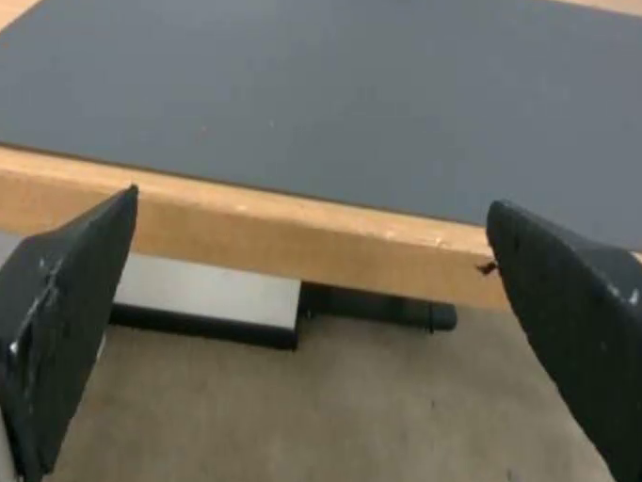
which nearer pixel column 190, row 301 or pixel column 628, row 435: Pixel column 628, row 435.
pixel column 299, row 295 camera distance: 115.6 cm.
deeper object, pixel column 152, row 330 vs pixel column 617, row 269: Pixel column 152, row 330.
